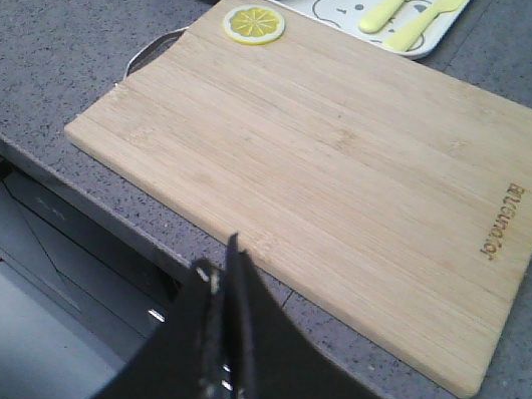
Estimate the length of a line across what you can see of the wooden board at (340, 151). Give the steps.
Real span ~ 32.1 cm
Edge pixels: (173, 43), (524, 271)
Span in the image = sqrt((524 - 173)**2 + (271 - 43)**2) = 419 px
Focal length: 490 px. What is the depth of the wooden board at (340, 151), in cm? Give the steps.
Distance = focal length * real span / span in the image = 490 * 32.1 / 419 = 37.5 cm
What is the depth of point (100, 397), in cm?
6.4
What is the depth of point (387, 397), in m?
0.286
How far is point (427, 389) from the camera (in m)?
0.288
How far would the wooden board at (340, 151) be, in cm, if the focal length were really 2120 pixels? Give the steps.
Distance = focal length * real span / span in the image = 2120 * 32.1 / 419 = 162.4 cm
